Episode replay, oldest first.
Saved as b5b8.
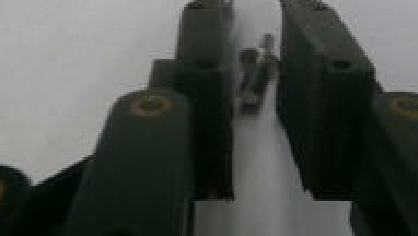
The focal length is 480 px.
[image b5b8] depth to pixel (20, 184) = 2.6 inches
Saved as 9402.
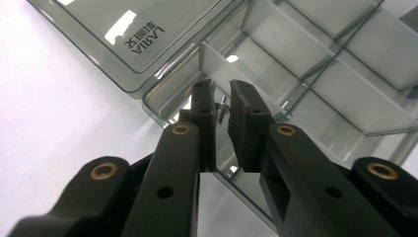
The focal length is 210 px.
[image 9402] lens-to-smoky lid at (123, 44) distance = 5.7 inches
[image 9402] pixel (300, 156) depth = 2.6 inches
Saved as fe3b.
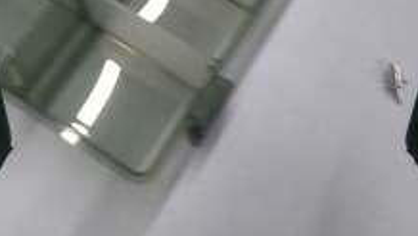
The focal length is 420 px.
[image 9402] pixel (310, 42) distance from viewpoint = 5.2 inches
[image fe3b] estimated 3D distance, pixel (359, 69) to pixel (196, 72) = 3.4 inches
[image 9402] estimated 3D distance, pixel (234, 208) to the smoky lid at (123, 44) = 5.3 inches
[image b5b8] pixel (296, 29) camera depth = 3.5 inches
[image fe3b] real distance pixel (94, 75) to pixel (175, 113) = 1.6 inches
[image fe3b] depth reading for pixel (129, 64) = 7.5 inches
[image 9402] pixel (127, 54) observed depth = 5.7 inches
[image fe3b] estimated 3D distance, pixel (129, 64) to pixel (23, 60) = 1.9 inches
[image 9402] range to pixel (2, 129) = 5.8 inches
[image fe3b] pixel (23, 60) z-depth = 6.4 inches
